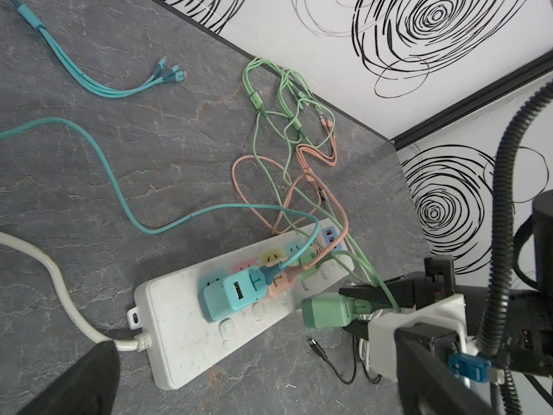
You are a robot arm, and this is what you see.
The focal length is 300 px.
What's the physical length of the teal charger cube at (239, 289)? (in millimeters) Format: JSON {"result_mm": 55}
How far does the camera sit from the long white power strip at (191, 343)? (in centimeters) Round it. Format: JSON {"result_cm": 24}
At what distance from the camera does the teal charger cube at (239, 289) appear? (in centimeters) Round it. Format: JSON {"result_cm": 24}
